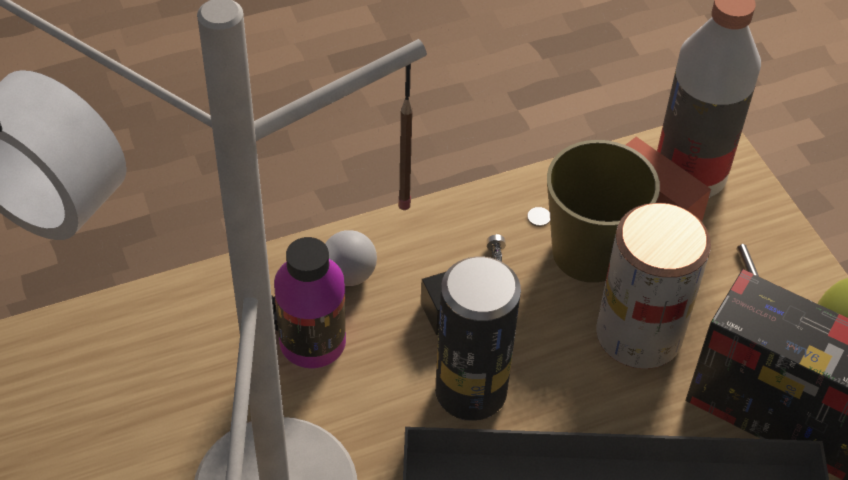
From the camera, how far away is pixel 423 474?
98.8cm

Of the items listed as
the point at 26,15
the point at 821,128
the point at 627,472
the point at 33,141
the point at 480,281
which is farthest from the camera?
the point at 821,128

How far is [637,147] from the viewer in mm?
1127

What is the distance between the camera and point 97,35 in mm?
2312

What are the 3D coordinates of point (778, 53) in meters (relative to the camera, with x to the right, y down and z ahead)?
(0.588, -0.310, 2.327)

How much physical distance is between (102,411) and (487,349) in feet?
0.951

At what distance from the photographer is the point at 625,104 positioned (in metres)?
2.244

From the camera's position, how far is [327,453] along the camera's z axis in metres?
0.984

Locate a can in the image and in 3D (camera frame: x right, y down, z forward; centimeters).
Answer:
(476, 337), at (3.5, 6.5, 93.2)

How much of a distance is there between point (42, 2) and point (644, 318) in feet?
5.385

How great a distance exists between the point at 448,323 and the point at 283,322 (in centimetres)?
14.0

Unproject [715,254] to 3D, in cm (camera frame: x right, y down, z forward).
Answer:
(23.3, 1.2, 112.3)

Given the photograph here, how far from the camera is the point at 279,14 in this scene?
7.727ft

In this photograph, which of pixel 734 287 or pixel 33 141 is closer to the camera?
pixel 33 141

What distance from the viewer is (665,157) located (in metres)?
1.121

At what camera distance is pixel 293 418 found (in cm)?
100.4

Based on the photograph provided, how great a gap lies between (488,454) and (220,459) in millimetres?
189

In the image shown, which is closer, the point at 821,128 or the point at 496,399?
the point at 496,399
